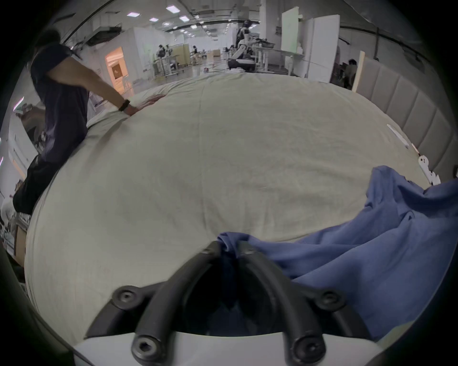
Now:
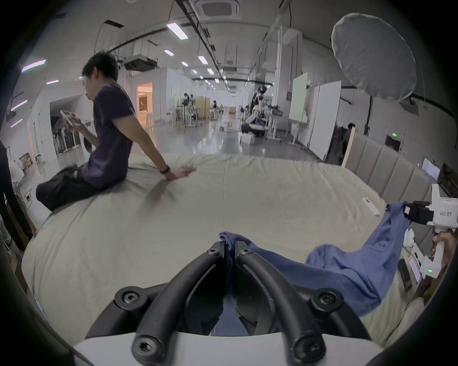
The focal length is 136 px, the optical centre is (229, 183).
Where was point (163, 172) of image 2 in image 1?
[122, 108]
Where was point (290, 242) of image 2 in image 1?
[333, 163]
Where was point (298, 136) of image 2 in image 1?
[293, 69]
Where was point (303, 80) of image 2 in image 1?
[294, 13]
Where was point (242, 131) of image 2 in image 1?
[230, 67]
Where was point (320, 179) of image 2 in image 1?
[335, 95]
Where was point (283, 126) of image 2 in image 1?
[275, 61]
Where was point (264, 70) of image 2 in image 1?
[247, 8]
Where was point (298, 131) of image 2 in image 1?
[292, 64]
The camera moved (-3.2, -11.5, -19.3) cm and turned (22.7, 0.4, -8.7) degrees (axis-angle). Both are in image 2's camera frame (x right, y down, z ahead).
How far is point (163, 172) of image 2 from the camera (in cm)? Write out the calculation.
Same point in image 1: (122, 108)
Lens distortion: too large to triangulate
Depth by eye ≈ 61.1 cm
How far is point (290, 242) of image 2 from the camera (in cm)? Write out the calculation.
Same point in image 1: (333, 163)
Lens distortion: too large to triangulate
Depth by eye ≈ 34.9 cm
